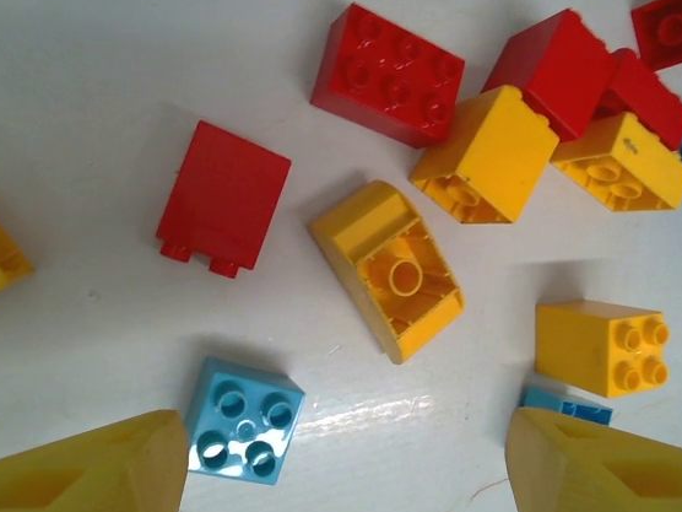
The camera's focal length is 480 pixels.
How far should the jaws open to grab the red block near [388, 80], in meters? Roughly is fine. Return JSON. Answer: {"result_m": 0.03}
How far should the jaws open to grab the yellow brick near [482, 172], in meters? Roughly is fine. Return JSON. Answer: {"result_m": 0.04}
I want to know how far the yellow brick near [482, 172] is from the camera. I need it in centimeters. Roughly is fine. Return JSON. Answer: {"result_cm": 17}
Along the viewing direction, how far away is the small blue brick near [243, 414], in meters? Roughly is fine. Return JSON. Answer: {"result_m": 0.15}
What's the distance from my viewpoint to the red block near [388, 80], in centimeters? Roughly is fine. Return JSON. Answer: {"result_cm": 16}
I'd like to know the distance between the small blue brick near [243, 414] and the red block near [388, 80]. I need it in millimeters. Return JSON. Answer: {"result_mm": 119}
